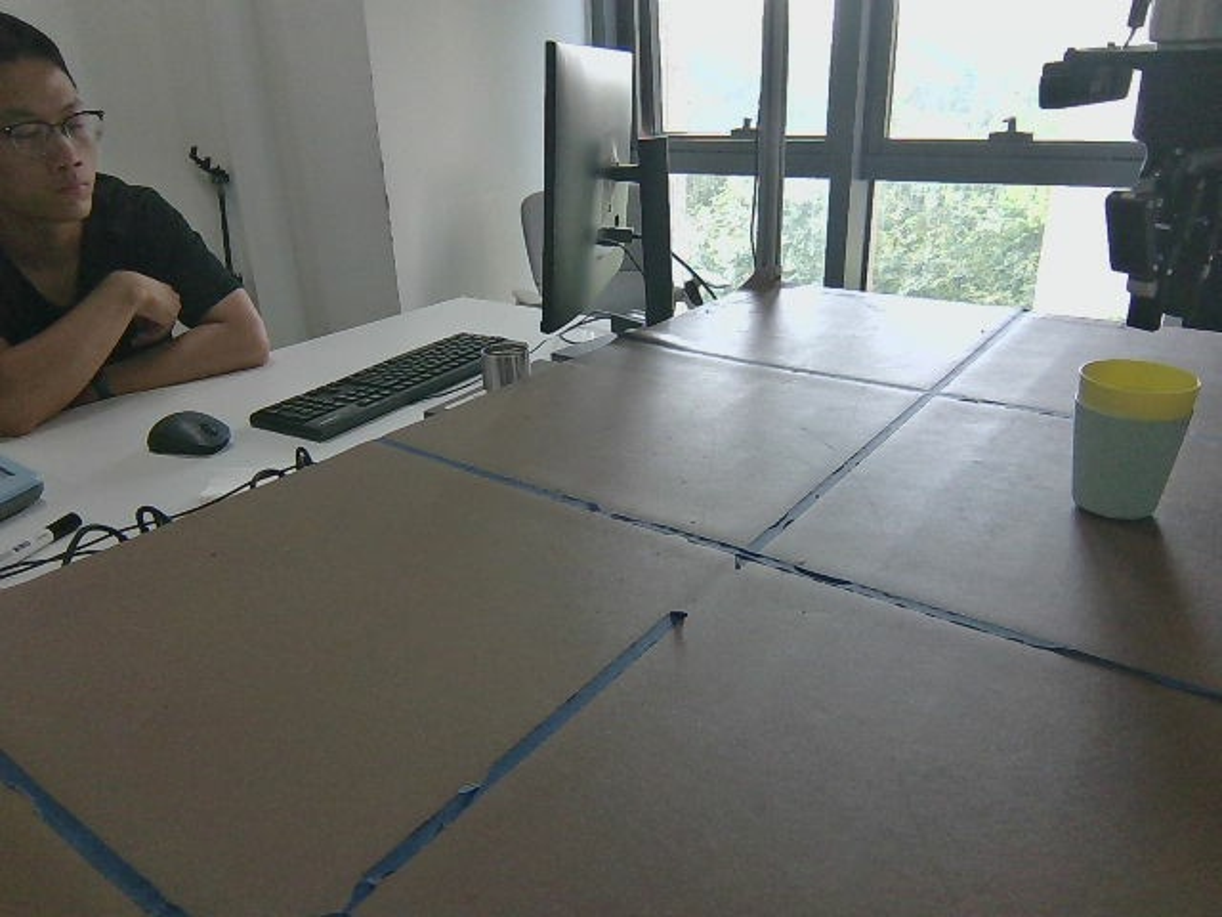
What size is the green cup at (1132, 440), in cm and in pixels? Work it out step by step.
Physical size ≈ 11.7 cm
Opposite edges: (1123, 519), (1141, 362)
Apparent size = √((1141 - 1123)² + (519 - 362)²) = 158 px
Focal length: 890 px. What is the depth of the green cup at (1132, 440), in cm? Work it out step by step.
Distance from the camera = focal length · physical size / apparent size = 890 · 11.7 / 158 = 65.9 cm
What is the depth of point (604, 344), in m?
1.14
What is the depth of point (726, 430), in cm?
83.2
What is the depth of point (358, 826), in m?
0.40
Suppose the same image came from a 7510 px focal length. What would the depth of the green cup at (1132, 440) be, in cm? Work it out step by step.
Distance from the camera = focal length · physical size / apparent size = 7510 · 11.7 / 158 = 556.1 cm
